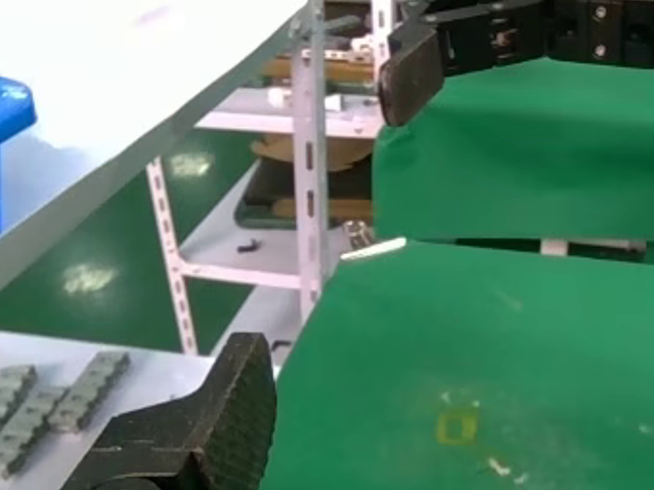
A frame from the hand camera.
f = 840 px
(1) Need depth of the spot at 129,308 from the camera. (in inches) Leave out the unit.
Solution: 90.2
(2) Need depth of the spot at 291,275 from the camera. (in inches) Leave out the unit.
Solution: 67.7
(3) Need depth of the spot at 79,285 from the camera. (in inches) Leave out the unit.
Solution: 94.5
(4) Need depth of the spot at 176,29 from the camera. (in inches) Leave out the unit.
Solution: 26.3
